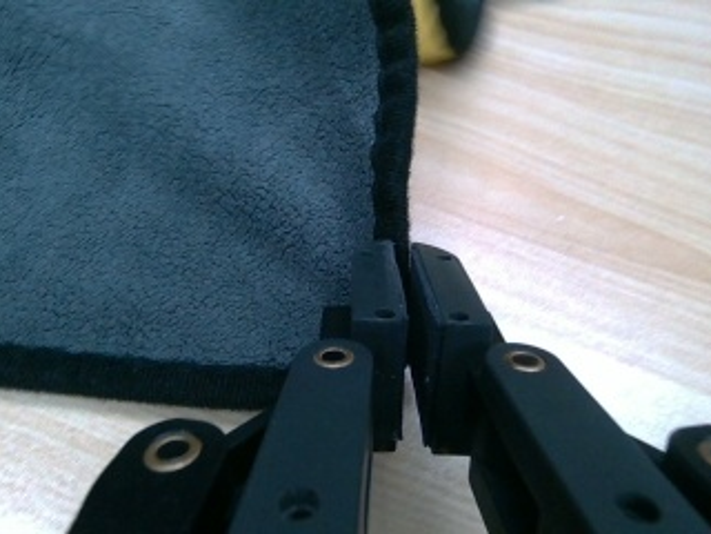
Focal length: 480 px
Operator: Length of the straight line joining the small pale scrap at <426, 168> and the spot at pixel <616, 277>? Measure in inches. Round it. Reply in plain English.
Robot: I can't find the small pale scrap in this picture.
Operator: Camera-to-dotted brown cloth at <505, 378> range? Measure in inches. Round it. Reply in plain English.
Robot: I don't see any dotted brown cloth in this image.
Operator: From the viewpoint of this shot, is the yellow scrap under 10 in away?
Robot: yes
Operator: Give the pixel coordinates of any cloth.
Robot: <114, 167>
